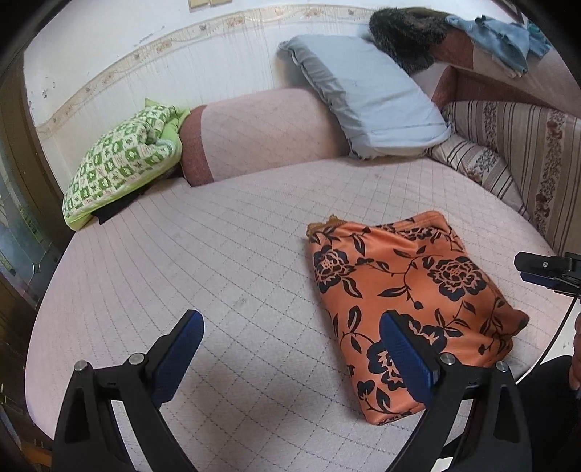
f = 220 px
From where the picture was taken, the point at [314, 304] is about 29.1 centimeters away.
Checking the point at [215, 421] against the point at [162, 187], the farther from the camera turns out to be the point at [162, 187].
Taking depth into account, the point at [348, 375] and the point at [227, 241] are 30.1 centimeters apart.
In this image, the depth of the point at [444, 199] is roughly 40.9 centimeters.
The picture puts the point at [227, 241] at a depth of 40.1 centimeters.
